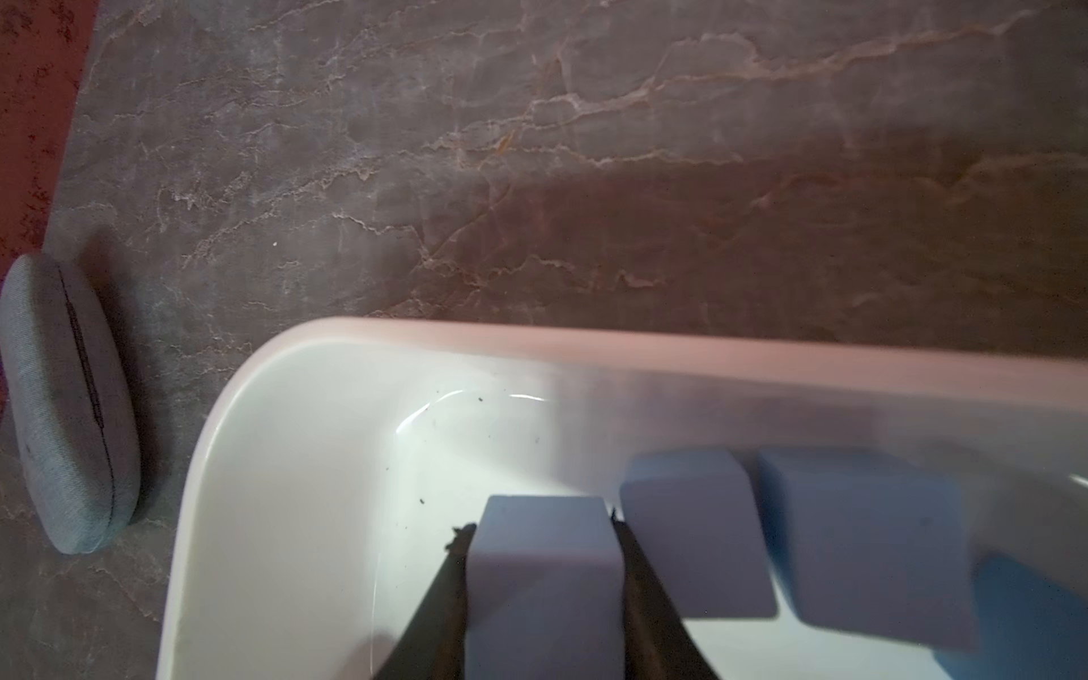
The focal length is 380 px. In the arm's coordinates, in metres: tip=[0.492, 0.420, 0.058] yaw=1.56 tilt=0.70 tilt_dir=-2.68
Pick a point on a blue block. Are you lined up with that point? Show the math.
Blue block: at (544, 579)
Where the gripper would land if lowered straight down: (539, 551)
Gap right in the picture ≈ 0.009 m
Gap up in the picture ≈ 0.004 m
Picture right, in the arm's axes = (cos(yaw), sin(yaw)) = (cos(1.56), sin(1.56)) = (0.011, 1.000)
Picture up, in the arm's axes = (-sin(yaw), cos(yaw)) = (-1.000, 0.011)
Move = gap right × picture right + gap up × picture up = 0.009 × (0.011, 1.000) + 0.004 × (-1.000, 0.011) = (-0.004, 0.009) m
New position = tip + move = (0.492, 0.420) + (-0.004, 0.009) = (0.488, 0.429) m
Length of the move = √((-0.004)² + 0.009²) = 0.010 m
Lined up (within 0.02 m)? 0.010 < 0.02, so yes
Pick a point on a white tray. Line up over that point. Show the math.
White tray: at (412, 338)
Where the gripper would land if lowered straight down: (539, 551)
Gap right in the picture ≈ -0.017 m
Gap up in the picture ≈ 0.047 m
Picture right, in the arm's axes = (cos(yaw), sin(yaw)) = (cos(1.56), sin(1.56)) = (0.011, 1.000)
Picture up, in the arm's axes = (-sin(yaw), cos(yaw)) = (-1.000, 0.011)
Move = gap right × picture right + gap up × picture up = -0.017 × (0.011, 1.000) + 0.047 × (-1.000, 0.011) = (-0.047, -0.016) m
New position = tip + move = (0.492, 0.420) + (-0.047, -0.016) = (0.445, 0.404) m
Length of the move = √((-0.047)² + (-0.016)²) = 0.050 m
Lined up before moving (within 0.02 m)? 0.050 ≥ 0.02, so no
